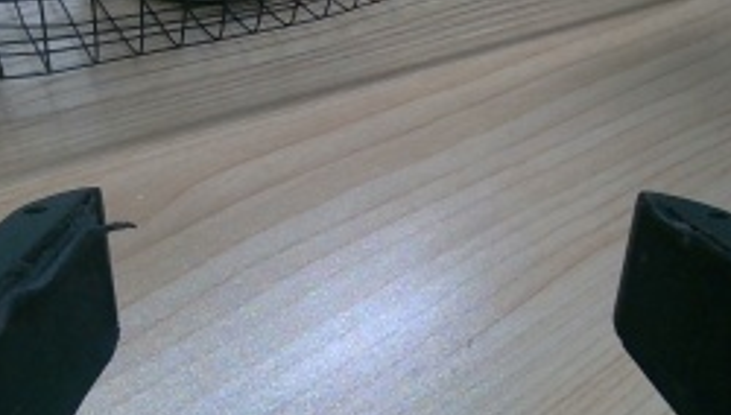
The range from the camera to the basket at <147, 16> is 0.213 meters.
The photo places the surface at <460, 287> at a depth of 0.170 meters.
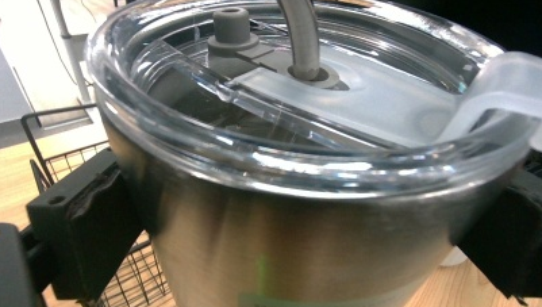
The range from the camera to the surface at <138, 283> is 0.255 meters.
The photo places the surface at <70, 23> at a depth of 1.641 meters.
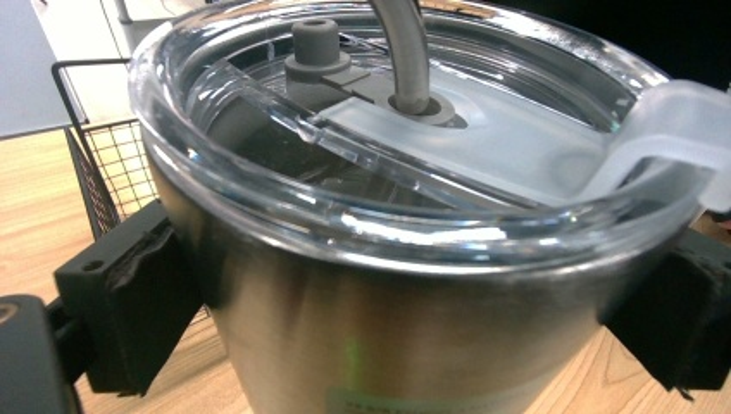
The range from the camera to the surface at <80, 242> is 0.283 meters.
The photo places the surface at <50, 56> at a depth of 1.336 meters.
